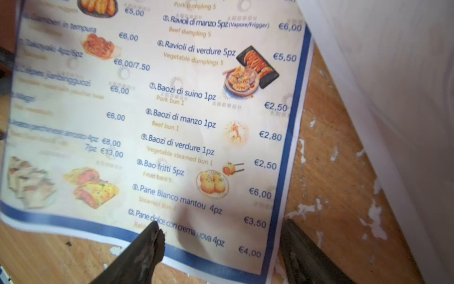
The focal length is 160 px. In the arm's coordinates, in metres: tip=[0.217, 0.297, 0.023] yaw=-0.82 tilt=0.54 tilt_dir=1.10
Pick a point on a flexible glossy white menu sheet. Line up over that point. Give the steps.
Flexible glossy white menu sheet: at (158, 92)
Going straight down, the gripper lands at: (226, 221)
Gap right in the image ≈ -0.048 m
Gap up in the image ≈ 0.082 m
Image right, in the arm's axes = (cos(yaw), sin(yaw)) = (cos(-0.82), sin(-0.82)) = (0.682, -0.731)
Image up, in the arm's axes = (-sin(yaw), cos(yaw)) = (0.731, 0.682)
Move = gap right × image right + gap up × image up = -0.048 × (0.682, -0.731) + 0.082 × (0.731, 0.682) = (0.027, 0.091) m
New position = tip + move = (0.217, 0.297) + (0.027, 0.091) = (0.244, 0.388) m
Length of the move = √(0.027² + 0.091²) = 0.095 m
Already lined up (within 0.02 m)? 0.095 ≥ 0.02, so no
